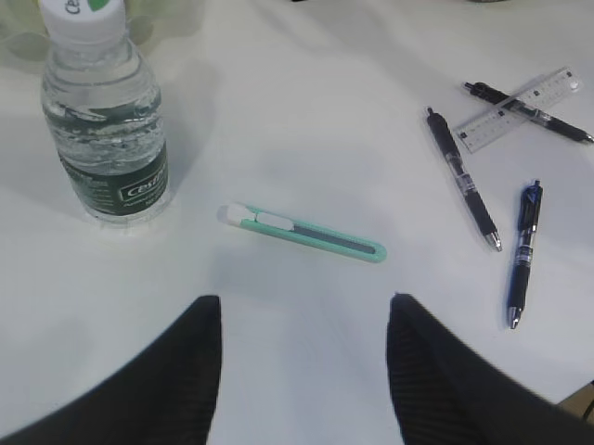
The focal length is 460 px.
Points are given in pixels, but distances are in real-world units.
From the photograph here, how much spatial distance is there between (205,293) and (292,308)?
63 millimetres

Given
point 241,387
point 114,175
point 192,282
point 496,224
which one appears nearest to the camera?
point 114,175

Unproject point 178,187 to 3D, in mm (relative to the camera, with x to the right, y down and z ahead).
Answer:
(-91, -15, 349)

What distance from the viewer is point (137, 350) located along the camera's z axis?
29.4 cm

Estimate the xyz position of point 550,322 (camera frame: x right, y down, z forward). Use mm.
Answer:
(203, 93, 371)

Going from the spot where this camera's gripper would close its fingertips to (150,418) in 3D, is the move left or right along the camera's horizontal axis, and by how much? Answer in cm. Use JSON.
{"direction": "left", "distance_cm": 2.4}

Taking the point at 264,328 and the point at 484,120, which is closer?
the point at 264,328

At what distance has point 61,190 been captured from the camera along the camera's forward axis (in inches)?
12.91

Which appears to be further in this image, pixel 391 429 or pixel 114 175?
pixel 391 429

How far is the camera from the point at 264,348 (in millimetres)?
312

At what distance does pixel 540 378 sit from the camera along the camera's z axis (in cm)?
34.8

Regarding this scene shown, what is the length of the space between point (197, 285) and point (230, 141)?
0.406 ft

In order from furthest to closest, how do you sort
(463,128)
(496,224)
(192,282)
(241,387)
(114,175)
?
(463,128), (496,224), (192,282), (241,387), (114,175)

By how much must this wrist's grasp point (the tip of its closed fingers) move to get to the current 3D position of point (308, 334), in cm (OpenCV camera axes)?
(0.5, 5.8, 20.2)

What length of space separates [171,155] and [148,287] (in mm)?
107

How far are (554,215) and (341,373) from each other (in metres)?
0.25

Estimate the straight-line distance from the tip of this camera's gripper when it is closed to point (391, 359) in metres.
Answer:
0.02

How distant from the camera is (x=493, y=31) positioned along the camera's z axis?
51.4cm

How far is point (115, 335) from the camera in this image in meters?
0.29

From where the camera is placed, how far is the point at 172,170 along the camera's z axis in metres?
0.35

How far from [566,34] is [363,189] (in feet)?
1.17

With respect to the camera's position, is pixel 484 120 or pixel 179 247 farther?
pixel 484 120

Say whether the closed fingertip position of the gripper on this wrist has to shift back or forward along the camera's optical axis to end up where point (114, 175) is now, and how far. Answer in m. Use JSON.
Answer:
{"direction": "forward", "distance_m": 0.137}

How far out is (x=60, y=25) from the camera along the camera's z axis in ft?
0.59

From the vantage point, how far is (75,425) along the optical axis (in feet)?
0.21

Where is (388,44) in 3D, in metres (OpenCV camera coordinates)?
(0.092, -0.165, 0.467)
